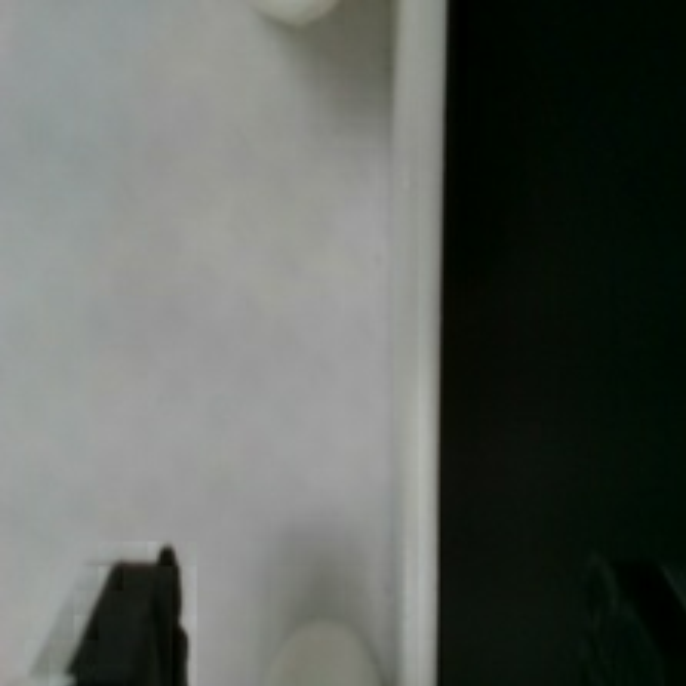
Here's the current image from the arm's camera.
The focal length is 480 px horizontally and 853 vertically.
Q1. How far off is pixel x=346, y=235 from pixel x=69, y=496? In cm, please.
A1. 7.5 cm

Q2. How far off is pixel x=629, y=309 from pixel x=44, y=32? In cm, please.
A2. 13.6 cm

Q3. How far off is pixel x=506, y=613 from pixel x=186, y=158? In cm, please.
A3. 10.3 cm

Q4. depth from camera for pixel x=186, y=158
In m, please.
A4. 0.107 m

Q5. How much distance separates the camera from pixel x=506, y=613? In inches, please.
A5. 5.1 in

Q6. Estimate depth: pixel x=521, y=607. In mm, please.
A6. 129 mm

